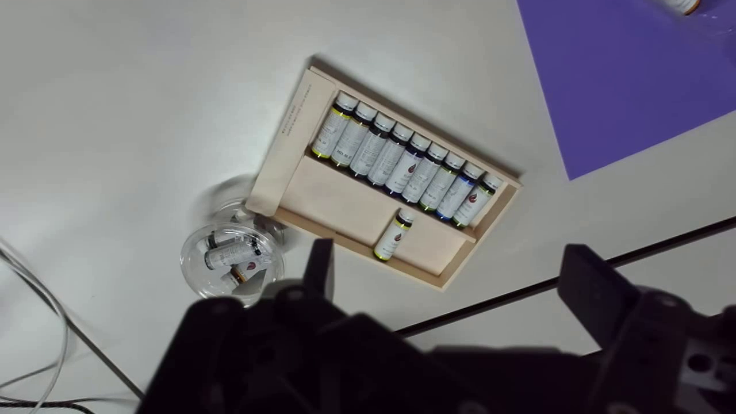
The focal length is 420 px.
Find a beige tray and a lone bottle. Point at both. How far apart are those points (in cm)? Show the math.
Beige tray: at (287, 144), depth ≈ 47.0 cm
Lone bottle: at (393, 238), depth ≈ 53.4 cm
Gap across the image ≈ 16.3 cm
Depth gap = 53.4 - 47.0 = 6.4 cm
Total distance = √(gap across the image² + depth gap²) = √(16.3² + 6.4²) = 17.5 cm
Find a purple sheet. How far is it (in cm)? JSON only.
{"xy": [621, 86], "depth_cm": 47.8}
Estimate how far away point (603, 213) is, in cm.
55.5
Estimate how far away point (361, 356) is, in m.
0.085
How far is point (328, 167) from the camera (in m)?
0.487
